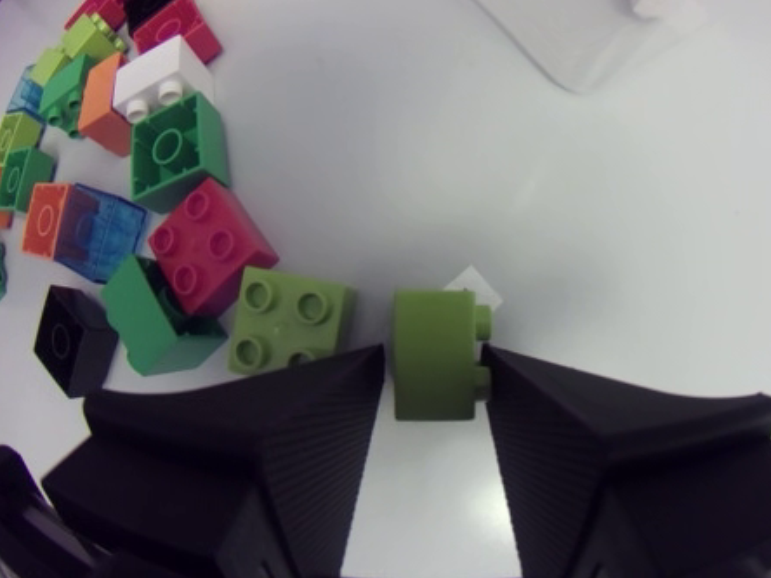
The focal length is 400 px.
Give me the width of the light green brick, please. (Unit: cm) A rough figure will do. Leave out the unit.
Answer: 2
